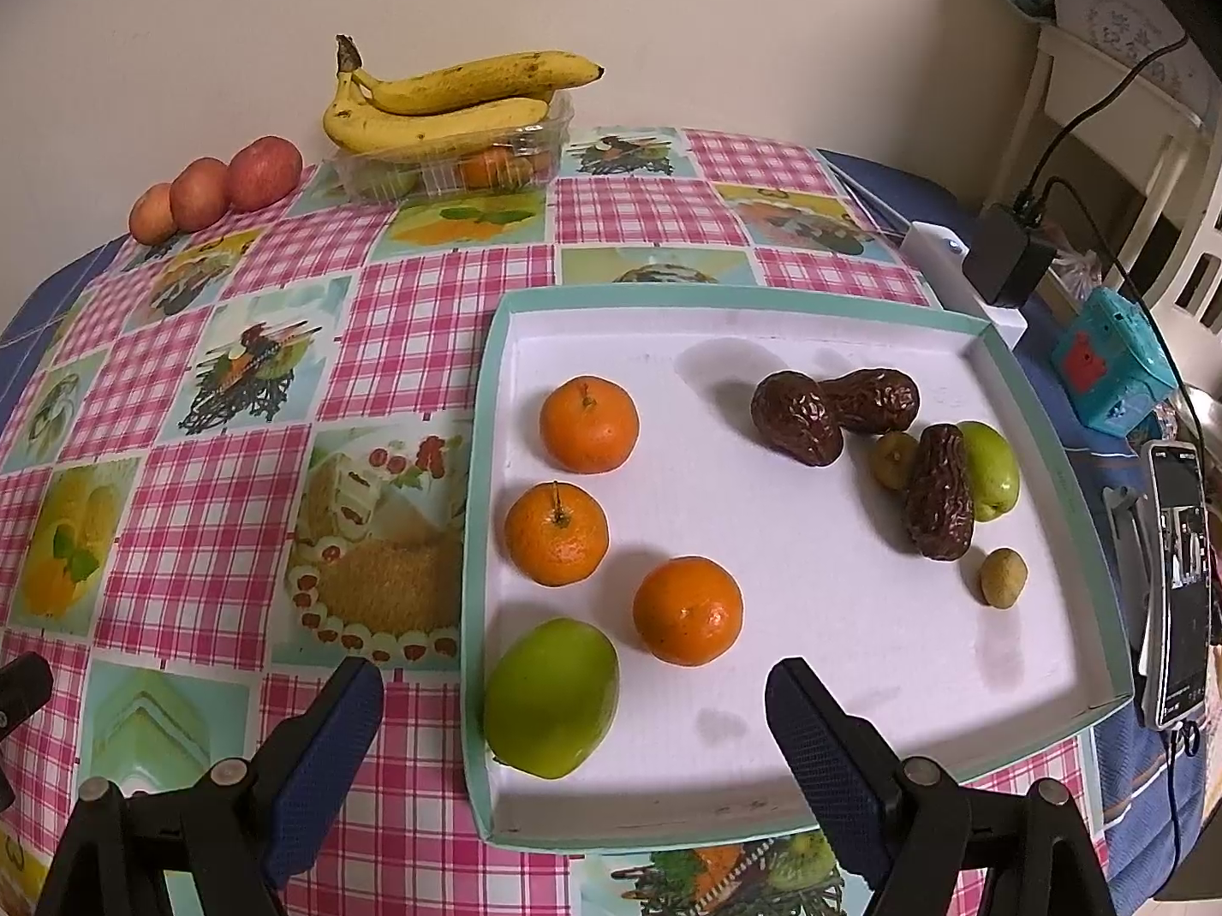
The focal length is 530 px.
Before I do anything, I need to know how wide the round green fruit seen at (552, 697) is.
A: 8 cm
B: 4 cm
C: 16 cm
B
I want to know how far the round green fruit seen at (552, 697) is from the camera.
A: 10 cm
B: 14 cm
B
